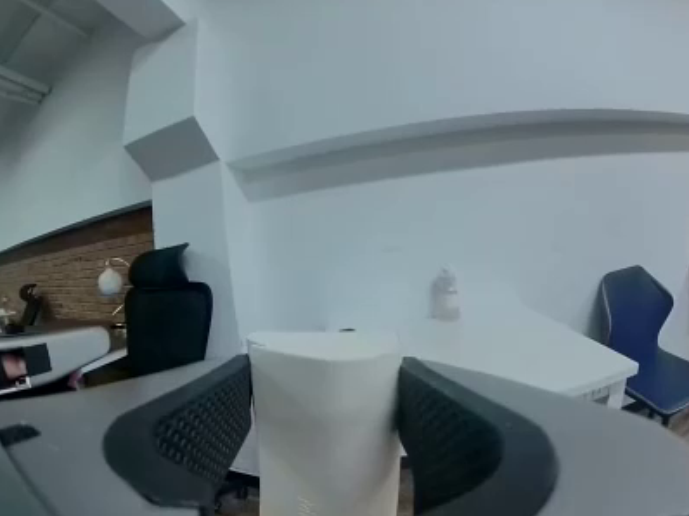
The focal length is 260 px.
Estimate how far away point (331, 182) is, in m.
1.036
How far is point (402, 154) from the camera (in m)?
0.972
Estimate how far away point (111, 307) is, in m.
1.305
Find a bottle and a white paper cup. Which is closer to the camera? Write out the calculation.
Bottle: at (444, 296), depth ≈ 90.4 cm
White paper cup: at (326, 466), depth ≈ 7.9 cm
Comparison: 7.9 < 90.4
Answer: white paper cup
